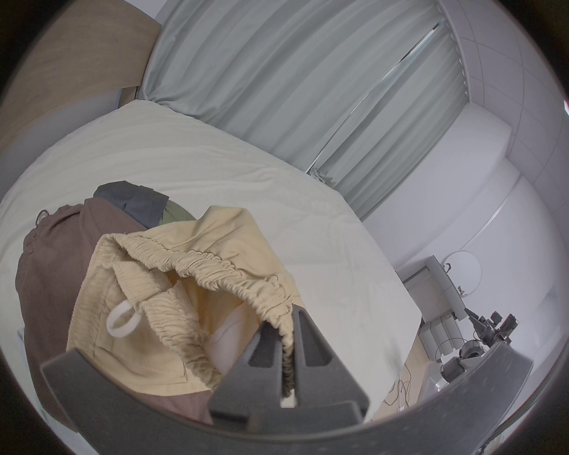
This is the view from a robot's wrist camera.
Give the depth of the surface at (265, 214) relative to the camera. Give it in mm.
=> ~505 mm
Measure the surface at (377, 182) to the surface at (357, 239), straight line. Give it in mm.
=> ~1192 mm
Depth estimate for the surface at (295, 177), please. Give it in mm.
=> ~1036 mm
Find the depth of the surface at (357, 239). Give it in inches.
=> ~36.9 in
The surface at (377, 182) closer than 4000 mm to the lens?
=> Yes
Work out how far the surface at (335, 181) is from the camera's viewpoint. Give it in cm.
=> ~156.1 cm
